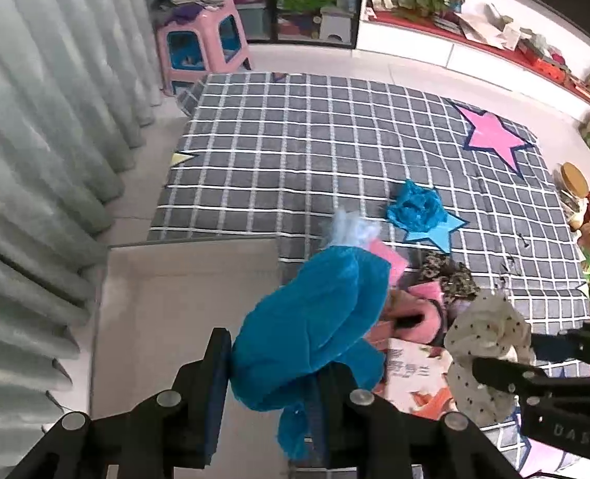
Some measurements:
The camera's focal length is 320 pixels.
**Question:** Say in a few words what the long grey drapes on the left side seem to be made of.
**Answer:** fabric

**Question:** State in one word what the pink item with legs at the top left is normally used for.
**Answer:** sitting

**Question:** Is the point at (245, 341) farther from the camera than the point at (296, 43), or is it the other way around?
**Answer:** the point at (296, 43)

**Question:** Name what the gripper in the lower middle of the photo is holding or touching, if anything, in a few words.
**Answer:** a bright blue cloth

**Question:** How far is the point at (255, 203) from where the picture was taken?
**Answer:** approximately 485 mm

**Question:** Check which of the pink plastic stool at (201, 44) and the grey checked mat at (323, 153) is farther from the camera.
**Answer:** the pink plastic stool

